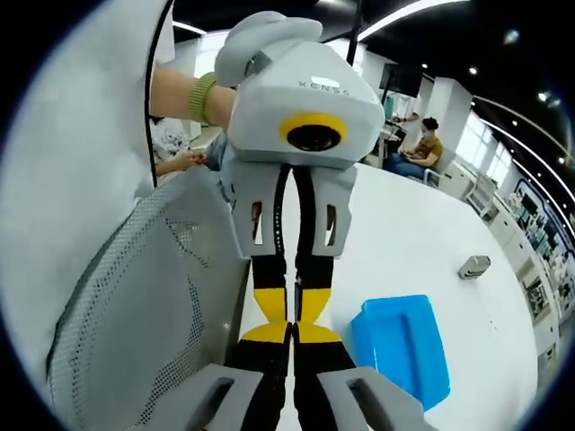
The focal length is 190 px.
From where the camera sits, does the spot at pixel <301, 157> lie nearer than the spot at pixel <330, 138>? no
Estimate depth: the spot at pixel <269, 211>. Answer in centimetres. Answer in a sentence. I'd estimate 11.2 centimeters.
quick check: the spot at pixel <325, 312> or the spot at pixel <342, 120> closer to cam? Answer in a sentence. The spot at pixel <342, 120> is nearer.
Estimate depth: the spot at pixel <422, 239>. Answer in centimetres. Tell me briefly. Depth: 40.0 centimeters.
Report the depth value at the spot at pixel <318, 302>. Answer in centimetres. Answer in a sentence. Its depth is about 11.8 centimeters.
